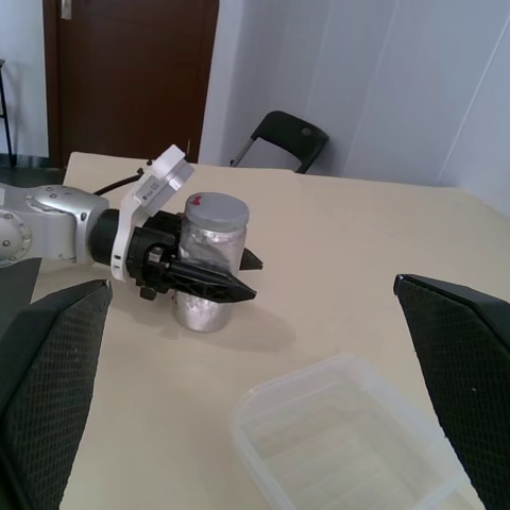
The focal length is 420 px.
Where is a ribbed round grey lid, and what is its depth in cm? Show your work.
Location: (211, 211)
Opposite edges: (185, 209), (248, 214)
Apparent size = √((248 - 185)² + (214 - 209)²) = 63 px
Real size ≈ 4.9 cm
Depth = focal length × real size / apparent size = 420 × 4.9 / 63 = 32.7 cm
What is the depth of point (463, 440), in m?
0.075
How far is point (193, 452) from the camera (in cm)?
25.2
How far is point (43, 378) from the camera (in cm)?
6.6
